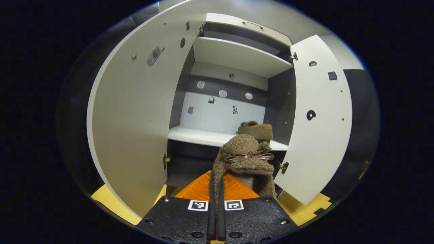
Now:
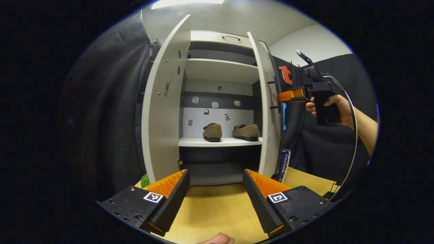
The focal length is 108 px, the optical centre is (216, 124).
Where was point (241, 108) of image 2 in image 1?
[252, 102]
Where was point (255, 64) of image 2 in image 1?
[275, 56]
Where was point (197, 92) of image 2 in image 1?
[204, 77]
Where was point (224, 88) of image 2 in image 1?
[236, 77]
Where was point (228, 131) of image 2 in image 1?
[233, 127]
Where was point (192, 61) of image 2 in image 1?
[203, 39]
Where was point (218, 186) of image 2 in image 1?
hidden
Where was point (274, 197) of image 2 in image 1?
on the gripper
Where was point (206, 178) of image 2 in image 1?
hidden
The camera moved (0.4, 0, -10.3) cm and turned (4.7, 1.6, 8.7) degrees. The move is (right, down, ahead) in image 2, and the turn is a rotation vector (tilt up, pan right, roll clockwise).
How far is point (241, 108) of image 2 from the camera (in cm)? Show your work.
In image 1: (252, 102)
Lens distortion: small
With the camera's turn undone = (252, 102) rotated by (-4.7, -1.6, -8.7) degrees = (245, 106)
Parallax in x = 245 - 241 = 4 px, too small to triangulate
Depth ≈ 70.7 cm
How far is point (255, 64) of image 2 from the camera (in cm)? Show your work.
In image 1: (275, 56)
Lens distortion: too large to triangulate
Depth ≈ 61.0 cm
